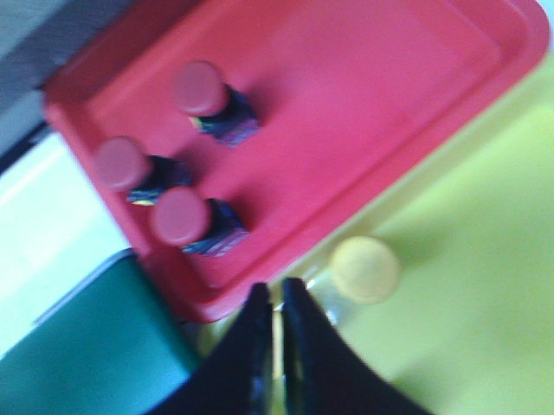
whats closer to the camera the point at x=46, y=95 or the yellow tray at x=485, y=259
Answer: The yellow tray at x=485, y=259
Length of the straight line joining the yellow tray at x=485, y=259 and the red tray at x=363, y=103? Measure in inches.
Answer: 5.6 in
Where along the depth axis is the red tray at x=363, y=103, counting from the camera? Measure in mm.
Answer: 329 mm
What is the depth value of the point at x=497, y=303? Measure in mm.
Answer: 281 mm
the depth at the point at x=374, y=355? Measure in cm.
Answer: 29.3 cm
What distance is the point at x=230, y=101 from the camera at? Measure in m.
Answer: 0.304 m
